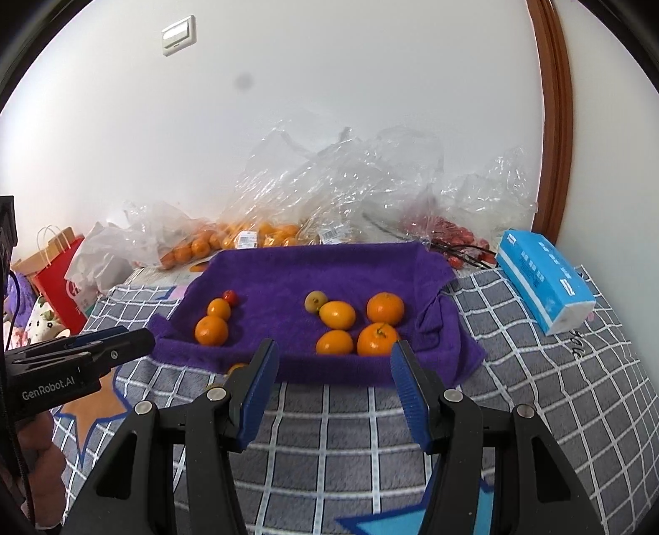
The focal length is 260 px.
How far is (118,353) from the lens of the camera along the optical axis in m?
0.110

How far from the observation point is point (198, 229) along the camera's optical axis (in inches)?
18.90

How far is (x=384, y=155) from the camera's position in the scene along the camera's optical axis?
284mm

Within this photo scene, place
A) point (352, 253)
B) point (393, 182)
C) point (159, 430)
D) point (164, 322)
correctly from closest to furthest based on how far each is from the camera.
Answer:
point (159, 430) → point (164, 322) → point (393, 182) → point (352, 253)

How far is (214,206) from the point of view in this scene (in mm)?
531

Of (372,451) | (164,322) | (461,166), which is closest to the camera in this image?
(372,451)

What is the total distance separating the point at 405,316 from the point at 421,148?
20.9 cm

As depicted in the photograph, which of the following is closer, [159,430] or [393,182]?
[159,430]

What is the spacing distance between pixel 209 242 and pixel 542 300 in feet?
1.910

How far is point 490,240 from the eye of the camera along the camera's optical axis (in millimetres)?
391

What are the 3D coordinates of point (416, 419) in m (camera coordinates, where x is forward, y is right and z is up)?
(0.068, 0.028, -0.048)

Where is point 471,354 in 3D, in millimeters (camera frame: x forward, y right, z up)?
(219, 143, -86)

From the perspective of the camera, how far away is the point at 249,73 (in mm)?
376

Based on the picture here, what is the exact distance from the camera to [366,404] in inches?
8.10

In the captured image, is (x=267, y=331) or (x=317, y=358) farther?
(x=267, y=331)

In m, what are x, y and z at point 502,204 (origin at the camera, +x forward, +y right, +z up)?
(0.377, 0.310, 0.118)

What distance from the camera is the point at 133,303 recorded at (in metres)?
0.365

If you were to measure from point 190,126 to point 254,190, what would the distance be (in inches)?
9.14

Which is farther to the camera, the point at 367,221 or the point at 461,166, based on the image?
the point at 461,166

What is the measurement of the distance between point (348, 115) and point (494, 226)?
33.8cm

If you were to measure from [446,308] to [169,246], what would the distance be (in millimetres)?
441

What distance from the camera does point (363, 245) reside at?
375mm

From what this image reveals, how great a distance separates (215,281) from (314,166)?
0.844 ft
